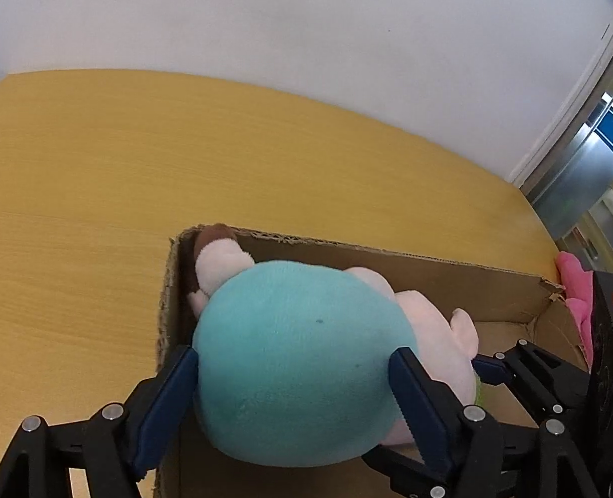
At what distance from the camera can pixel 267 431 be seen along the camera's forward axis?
0.339 ft

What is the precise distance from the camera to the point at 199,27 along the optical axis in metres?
0.408

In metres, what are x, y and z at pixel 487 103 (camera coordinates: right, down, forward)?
(0.448, -0.362, 0.600)

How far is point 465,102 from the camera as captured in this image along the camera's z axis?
597 mm

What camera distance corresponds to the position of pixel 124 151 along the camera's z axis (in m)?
0.310

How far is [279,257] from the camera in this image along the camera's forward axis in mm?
198

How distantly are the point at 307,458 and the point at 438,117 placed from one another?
2.393ft

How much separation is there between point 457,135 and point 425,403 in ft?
2.521

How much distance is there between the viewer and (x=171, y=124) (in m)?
0.373

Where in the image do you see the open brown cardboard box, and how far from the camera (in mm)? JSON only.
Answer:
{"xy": [400, 269], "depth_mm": 238}

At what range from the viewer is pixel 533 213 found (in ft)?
2.437

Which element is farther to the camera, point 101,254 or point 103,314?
point 101,254

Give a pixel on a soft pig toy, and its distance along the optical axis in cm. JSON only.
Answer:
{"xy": [290, 369], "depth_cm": 10.4}

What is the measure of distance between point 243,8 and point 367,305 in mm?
532

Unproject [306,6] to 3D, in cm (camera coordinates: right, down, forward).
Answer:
(0.6, -42.3, 41.1)

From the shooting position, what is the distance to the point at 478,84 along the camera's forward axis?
558mm

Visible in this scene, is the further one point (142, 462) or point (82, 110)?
point (82, 110)

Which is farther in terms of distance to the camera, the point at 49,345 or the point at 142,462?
the point at 49,345

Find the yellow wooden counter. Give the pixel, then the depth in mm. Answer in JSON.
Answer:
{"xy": [39, 244], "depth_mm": 199}

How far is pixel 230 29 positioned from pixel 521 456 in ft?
2.000
